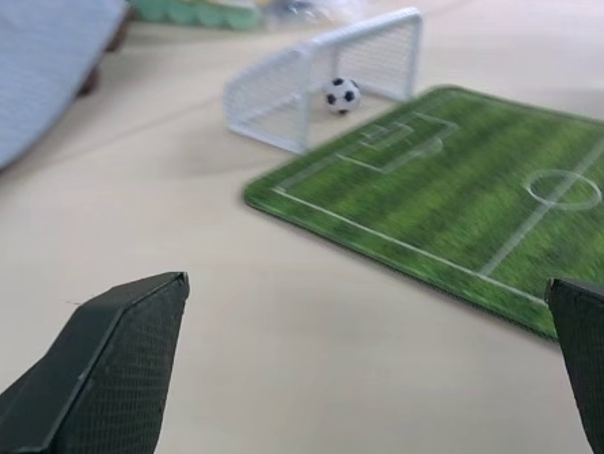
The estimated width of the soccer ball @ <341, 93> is 2 cm.
